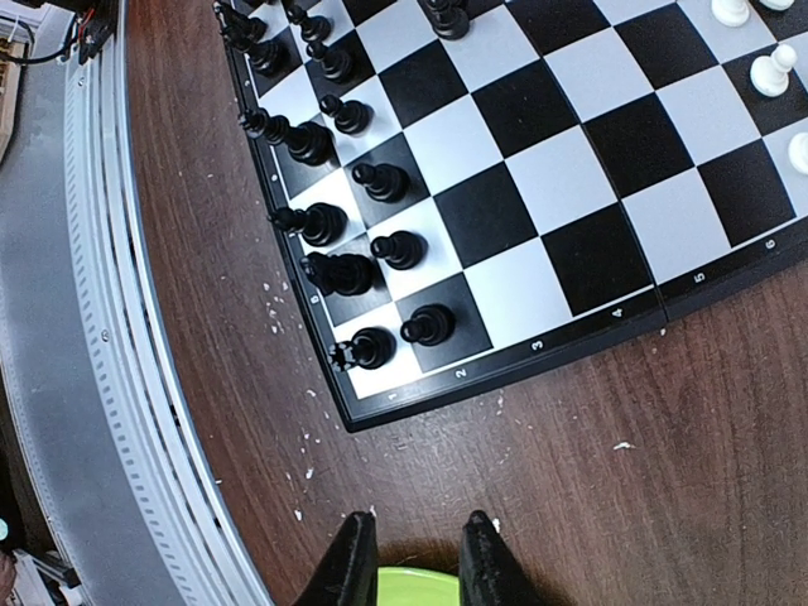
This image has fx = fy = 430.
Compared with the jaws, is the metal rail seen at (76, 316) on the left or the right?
left
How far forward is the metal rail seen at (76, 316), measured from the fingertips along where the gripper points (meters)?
0.224
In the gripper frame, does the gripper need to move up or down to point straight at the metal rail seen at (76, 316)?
down
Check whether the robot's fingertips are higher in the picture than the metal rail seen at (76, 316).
no
